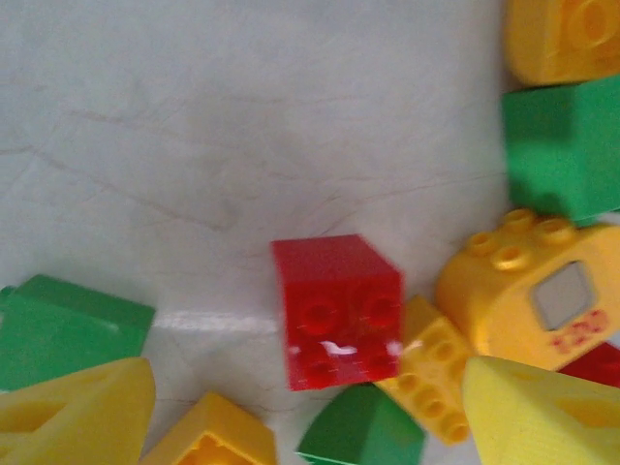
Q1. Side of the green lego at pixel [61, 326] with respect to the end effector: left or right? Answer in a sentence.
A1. The green lego at pixel [61, 326] is positioned to the gripper's left.

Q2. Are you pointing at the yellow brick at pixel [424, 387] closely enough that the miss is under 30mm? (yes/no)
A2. no

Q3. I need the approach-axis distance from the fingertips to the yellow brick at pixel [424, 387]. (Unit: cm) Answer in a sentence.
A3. Counting only the direction the gripper points, the yellow brick at pixel [424, 387] is ahead of the jaw tips by 2.7cm.

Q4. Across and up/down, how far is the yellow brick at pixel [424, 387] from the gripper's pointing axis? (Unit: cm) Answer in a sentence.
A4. The sideways and vertical offset from the gripper's axis to the yellow brick at pixel [424, 387] is 4.1cm to the right and 3.4cm down.

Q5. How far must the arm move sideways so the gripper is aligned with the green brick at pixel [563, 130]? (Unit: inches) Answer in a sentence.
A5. The arm's lateral step to align the jaws with the green brick at pixel [563, 130] is 2.9in to the right.

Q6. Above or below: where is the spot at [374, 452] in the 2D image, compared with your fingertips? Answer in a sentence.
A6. In the 2D image, the spot at [374, 452] is below the fingertips.

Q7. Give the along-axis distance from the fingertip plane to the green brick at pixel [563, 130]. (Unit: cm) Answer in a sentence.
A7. The forward distance from the fingertips along the gripper's pointing direction to the green brick at pixel [563, 130] is 4.1cm.

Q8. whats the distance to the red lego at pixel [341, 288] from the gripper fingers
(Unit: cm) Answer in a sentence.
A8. The gap between the jaw tips and the red lego at pixel [341, 288] is about 2.3cm.

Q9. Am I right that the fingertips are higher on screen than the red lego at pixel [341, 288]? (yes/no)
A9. No.

